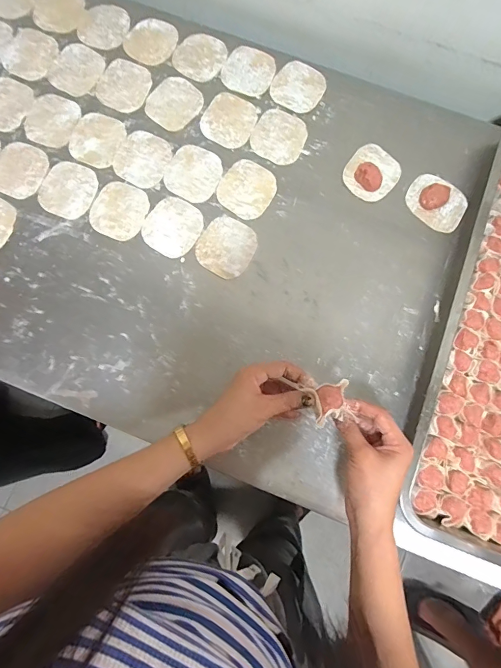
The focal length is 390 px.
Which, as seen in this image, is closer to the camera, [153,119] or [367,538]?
[367,538]

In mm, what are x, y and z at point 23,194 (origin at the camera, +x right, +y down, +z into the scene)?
(-320, -197, 556)

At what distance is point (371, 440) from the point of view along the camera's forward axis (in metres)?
0.432

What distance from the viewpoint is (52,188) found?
557 millimetres

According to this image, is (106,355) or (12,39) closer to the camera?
(106,355)

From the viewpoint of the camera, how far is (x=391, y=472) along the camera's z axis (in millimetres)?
372

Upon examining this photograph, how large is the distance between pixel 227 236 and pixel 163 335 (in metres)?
0.160

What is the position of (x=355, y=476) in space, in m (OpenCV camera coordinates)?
(0.100, 0.136, 0.374)

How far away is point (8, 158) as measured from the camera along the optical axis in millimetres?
566

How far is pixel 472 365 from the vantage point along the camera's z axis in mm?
485

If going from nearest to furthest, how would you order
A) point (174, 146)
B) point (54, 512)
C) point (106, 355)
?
point (54, 512) < point (106, 355) < point (174, 146)

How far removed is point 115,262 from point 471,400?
0.488 m

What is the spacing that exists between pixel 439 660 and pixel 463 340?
3.914ft

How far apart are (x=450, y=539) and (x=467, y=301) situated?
283mm

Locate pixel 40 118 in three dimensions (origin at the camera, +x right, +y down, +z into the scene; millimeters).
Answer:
(-310, -318, 582)

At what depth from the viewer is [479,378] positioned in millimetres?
483

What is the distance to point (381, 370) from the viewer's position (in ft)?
1.676

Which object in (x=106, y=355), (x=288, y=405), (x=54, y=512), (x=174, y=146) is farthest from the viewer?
(x=174, y=146)

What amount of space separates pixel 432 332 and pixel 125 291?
414mm

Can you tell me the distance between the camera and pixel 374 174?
544 mm

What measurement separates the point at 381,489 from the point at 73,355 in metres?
0.398

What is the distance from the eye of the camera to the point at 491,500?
44.7cm

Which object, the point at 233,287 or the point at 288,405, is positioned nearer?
the point at 288,405
